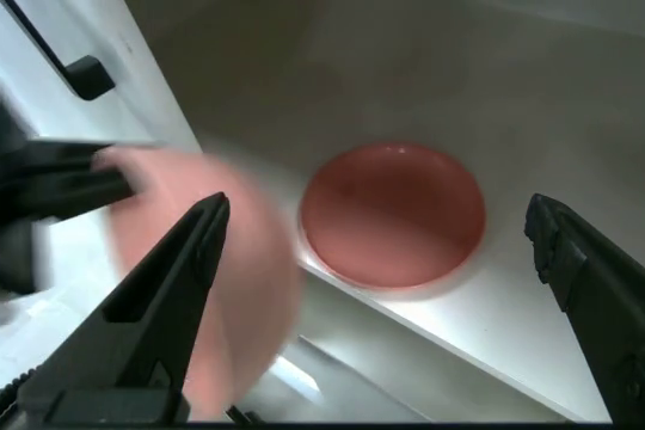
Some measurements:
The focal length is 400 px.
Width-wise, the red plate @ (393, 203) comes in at 0.16 m.
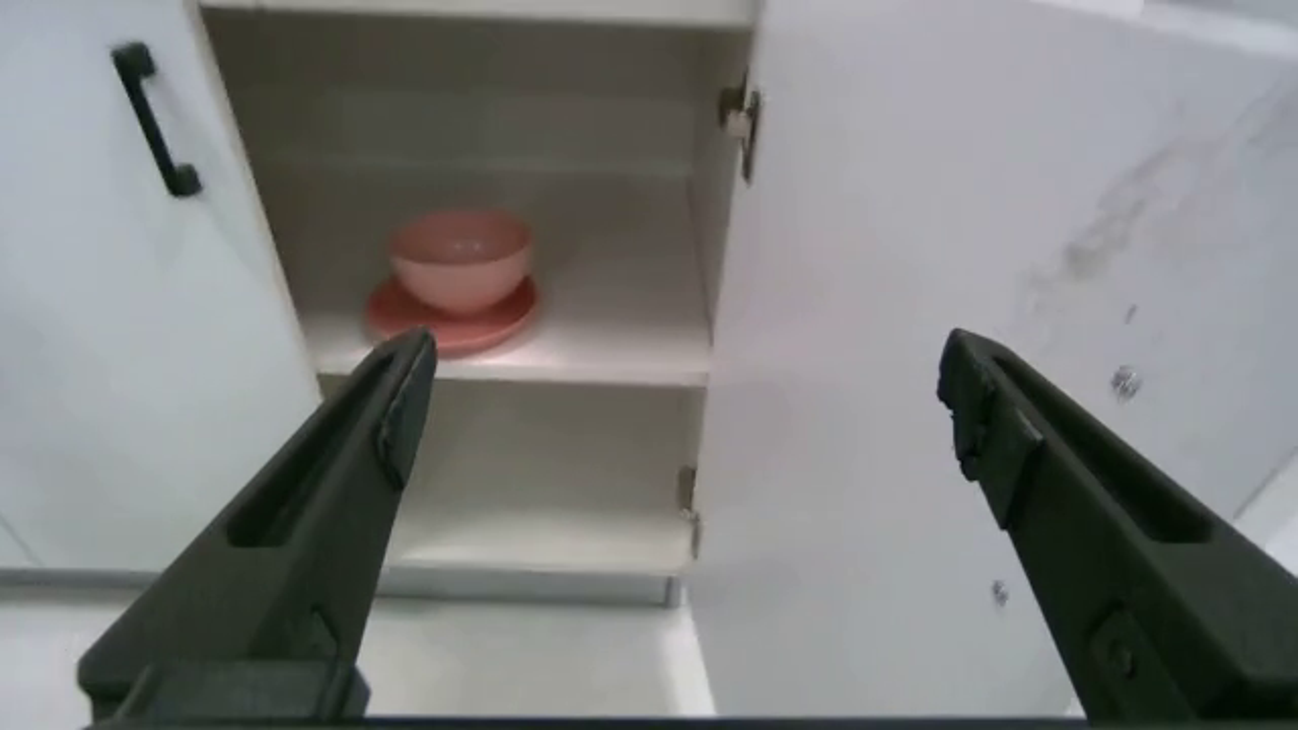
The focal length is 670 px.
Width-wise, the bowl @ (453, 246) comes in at 0.12 m.
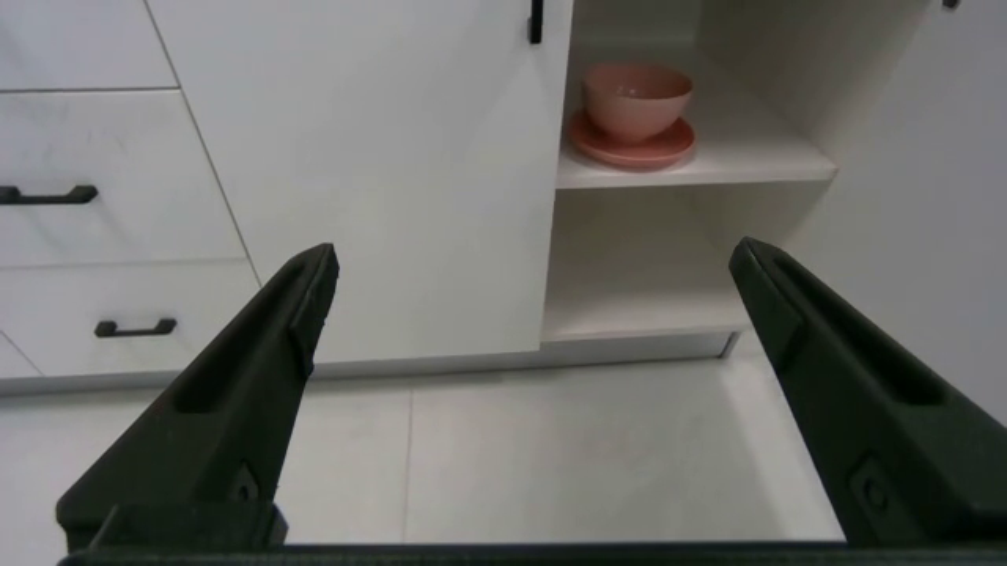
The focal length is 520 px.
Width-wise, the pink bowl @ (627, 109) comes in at 0.13 m.
